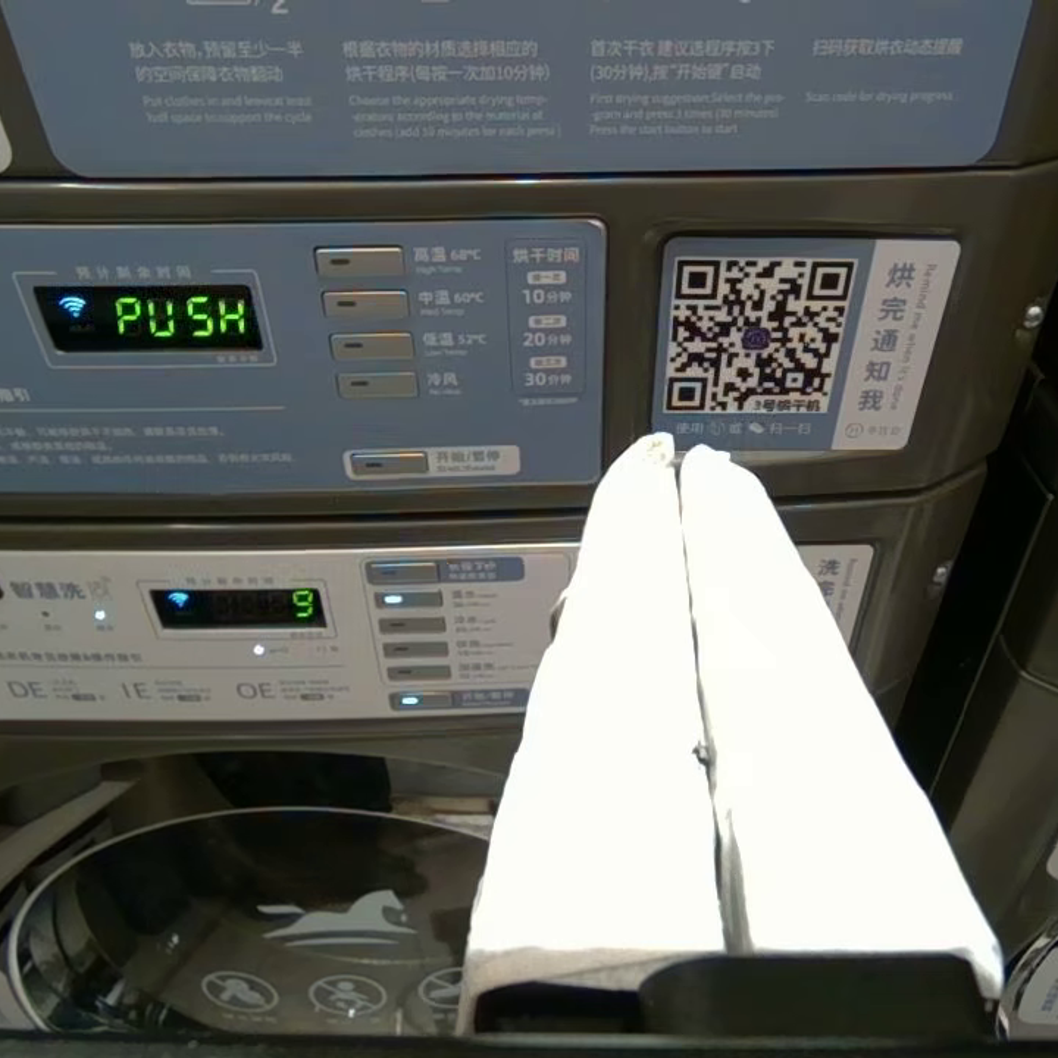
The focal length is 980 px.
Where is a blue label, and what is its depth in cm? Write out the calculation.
Pixel: (244, 85)
Opposite edges: (31, 88), (1008, 88)
Span in pixels = 1008 - 31 = 977 px
Actual span ≈ 28.1 cm
Distance = focal length × actual span / span in pixels = 980 × 28.1 / 977 = 28.2 cm
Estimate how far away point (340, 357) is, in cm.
32.5
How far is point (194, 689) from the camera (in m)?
0.434
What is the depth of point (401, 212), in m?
0.294
